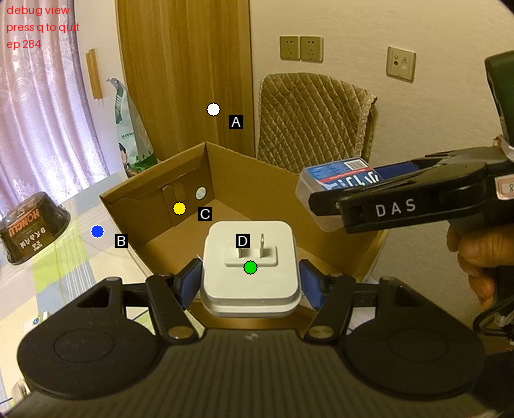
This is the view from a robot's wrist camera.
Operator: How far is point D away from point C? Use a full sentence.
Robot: Going straight from point D to point C covers 326 mm.
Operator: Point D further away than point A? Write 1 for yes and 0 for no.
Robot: 0
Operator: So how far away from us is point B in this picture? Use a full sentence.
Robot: As far as I can tell, point B is 427 mm from the camera.
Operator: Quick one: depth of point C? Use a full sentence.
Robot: From where the picture was taken, point C is about 428 mm away.
